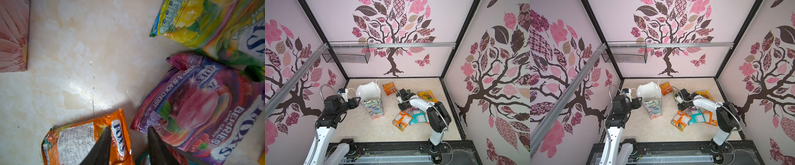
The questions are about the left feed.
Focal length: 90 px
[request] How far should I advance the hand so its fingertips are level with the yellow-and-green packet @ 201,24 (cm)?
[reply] About 4.4 centimetres along the axis.
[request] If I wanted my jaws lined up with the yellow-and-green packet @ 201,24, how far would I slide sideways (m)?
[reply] Close to 0.074 metres right.
